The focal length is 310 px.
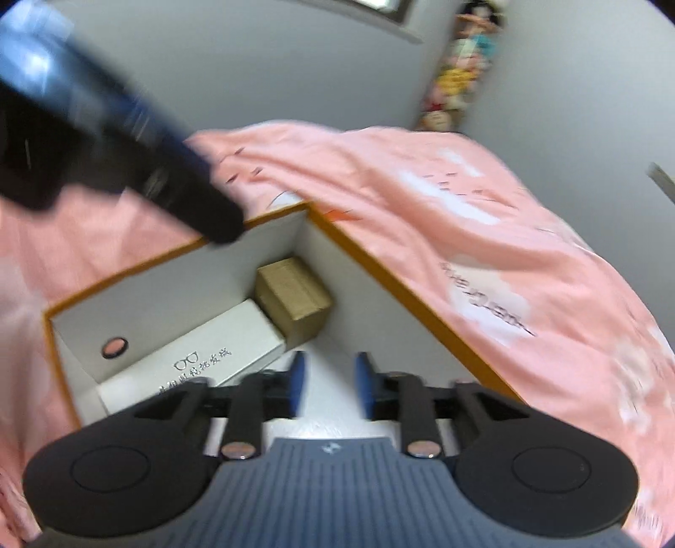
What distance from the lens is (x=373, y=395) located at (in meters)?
0.094

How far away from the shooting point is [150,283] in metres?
0.188

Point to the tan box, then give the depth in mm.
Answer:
(293, 299), 263 mm

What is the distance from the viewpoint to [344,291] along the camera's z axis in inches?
10.59

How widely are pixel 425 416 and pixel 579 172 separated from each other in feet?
6.420

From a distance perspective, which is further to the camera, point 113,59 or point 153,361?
point 113,59

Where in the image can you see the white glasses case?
(198,360)

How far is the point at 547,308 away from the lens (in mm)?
388

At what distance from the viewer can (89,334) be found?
0.165 m

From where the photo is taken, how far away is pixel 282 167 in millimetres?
440

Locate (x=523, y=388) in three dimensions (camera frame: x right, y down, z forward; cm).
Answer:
(23.2, 12.6, 32.0)

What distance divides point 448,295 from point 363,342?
0.196m

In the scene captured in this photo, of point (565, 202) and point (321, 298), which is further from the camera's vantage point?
point (565, 202)

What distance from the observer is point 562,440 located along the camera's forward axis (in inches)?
1.93

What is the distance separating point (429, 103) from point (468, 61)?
0.414 metres

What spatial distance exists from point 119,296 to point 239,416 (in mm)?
154

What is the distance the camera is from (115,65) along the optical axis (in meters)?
0.752

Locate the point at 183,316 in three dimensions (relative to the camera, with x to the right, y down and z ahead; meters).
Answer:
(-0.122, 0.026, 0.240)

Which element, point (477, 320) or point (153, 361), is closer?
point (153, 361)
